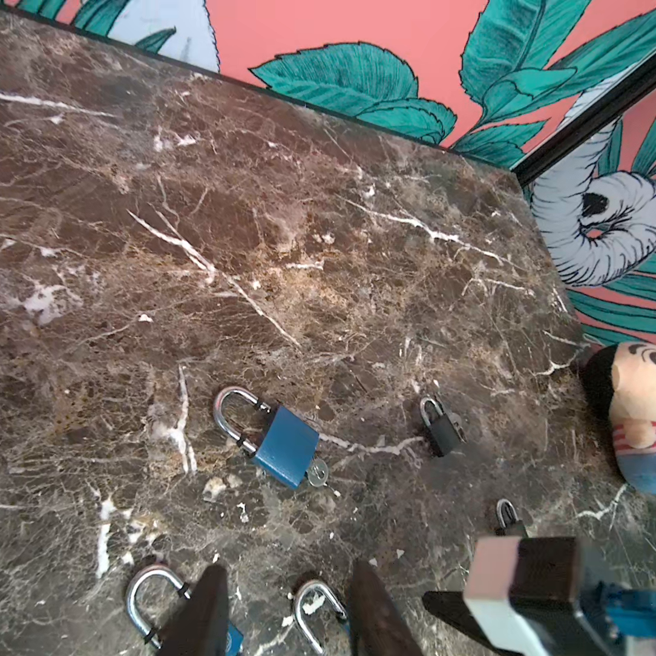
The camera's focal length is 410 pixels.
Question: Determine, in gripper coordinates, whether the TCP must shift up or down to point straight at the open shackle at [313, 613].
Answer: down

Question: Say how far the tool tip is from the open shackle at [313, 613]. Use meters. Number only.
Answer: 0.219

